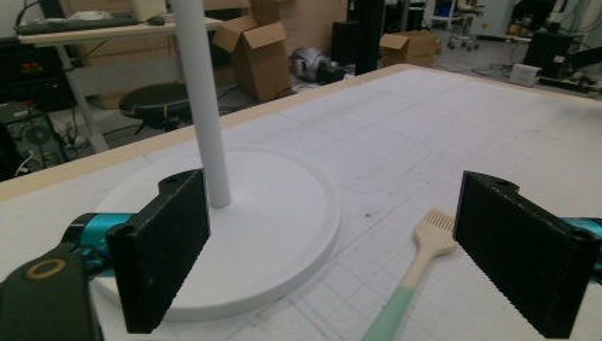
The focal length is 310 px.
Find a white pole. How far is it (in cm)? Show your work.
Pixel: (199, 74)
Edge pixels: (191, 104), (216, 100)
Size in the image = sqrt((216 - 191)^2 + (104 - 100)^2) = 25 px
Physical size: about 1.8 cm
Depth = focal length * physical size / size in the image = 310 * 1.8 / 25 = 22.3 cm
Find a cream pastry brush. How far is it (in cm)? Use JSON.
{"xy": [433, 237], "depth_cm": 23.9}
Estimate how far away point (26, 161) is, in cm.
130.2
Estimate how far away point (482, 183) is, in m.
0.089
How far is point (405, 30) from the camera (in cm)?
347.6
